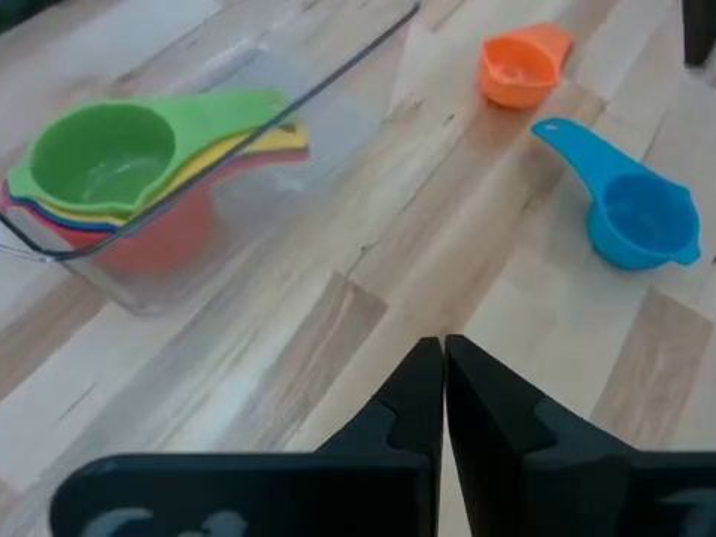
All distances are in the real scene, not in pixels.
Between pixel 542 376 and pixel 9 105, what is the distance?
39.6 cm

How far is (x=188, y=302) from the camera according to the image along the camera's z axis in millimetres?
288

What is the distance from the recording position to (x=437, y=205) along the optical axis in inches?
12.92

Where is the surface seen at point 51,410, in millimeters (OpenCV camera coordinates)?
(-156, 73, 258)

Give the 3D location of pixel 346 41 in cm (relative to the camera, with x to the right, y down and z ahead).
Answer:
(-0.8, -18.7, 39.9)

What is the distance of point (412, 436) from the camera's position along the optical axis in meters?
0.061

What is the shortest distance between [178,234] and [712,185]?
38.0 centimetres

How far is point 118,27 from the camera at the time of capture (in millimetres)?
392

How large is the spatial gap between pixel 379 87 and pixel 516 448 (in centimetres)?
35.8

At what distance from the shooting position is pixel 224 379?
268 millimetres

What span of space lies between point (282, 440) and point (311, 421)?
0.056 feet

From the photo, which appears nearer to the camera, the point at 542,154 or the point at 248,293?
the point at 248,293

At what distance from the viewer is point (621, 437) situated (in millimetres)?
260

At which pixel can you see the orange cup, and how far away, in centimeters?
(519, 69), 37.2 centimeters

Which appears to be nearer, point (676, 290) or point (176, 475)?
point (176, 475)

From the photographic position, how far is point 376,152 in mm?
347

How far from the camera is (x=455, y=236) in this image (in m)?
0.317
